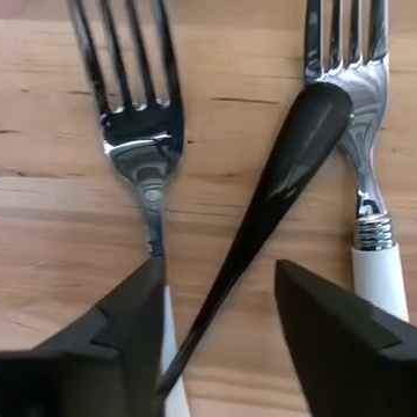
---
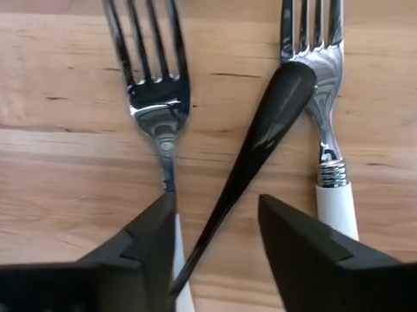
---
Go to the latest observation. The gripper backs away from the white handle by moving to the left.
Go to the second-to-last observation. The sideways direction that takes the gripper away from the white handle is left.
